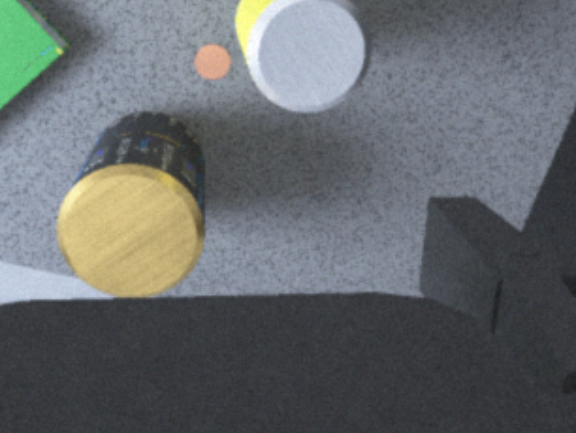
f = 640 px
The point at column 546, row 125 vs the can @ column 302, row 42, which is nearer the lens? can @ column 302, row 42
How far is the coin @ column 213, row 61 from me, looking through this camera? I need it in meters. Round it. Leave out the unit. 0.39
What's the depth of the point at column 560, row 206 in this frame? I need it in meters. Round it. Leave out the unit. 0.81
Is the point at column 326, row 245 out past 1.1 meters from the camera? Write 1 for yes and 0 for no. 0
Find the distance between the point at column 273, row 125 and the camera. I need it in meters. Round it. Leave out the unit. 0.41
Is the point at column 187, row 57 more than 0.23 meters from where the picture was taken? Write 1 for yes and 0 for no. 1
